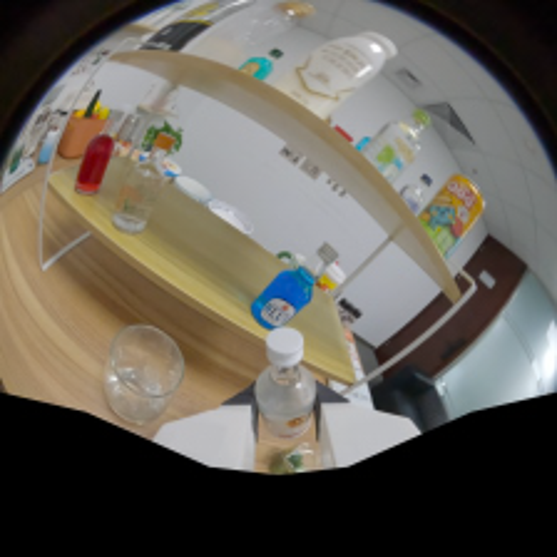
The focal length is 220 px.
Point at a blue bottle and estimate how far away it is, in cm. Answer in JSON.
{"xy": [292, 292], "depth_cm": 19.3}
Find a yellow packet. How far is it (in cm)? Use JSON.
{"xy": [456, 217], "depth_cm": 14.6}
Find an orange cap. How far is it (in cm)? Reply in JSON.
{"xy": [165, 142], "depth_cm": 13.5}
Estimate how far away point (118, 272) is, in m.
0.302
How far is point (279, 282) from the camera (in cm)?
19.8
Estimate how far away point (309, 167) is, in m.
1.714
